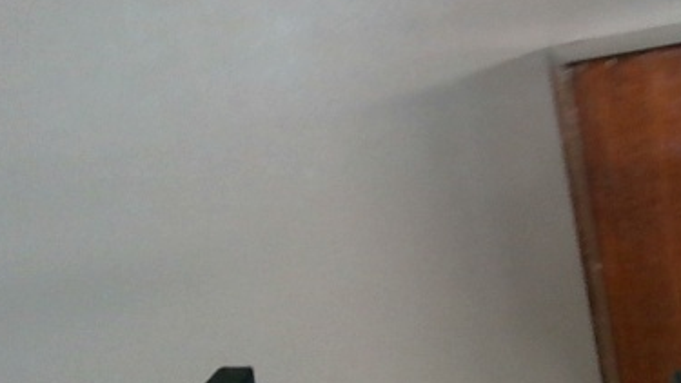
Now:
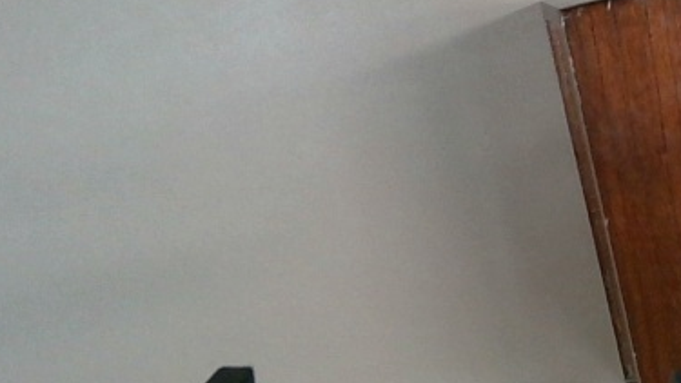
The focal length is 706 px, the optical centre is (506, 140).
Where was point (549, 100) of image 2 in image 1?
[548, 143]
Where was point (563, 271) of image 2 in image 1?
[553, 309]
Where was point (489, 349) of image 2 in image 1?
[476, 382]
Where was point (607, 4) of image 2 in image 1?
[609, 61]
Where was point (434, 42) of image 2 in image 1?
[441, 81]
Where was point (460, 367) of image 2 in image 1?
out of view
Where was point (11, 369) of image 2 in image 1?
[2, 376]
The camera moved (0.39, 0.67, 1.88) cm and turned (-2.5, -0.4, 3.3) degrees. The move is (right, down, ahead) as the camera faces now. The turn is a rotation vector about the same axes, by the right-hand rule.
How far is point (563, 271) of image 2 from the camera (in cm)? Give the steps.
In image 1: (553, 309)
Lens distortion: small
Without the rotation = (553, 309) rotated by (2.5, 0.4, -3.3) degrees = (566, 274)
Parallax in x = 566 - 563 = 3 px, too small to triangulate
Depth by eye ≈ 60.3 cm
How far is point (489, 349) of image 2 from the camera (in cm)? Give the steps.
In image 1: (476, 382)
Lens distortion: small
Without the rotation = (476, 382) rotated by (2.5, 0.4, -3.3) degrees = (494, 349)
Parallax in x = 494 - 489 = 5 px, too small to triangulate
Depth by eye ≈ 61.9 cm
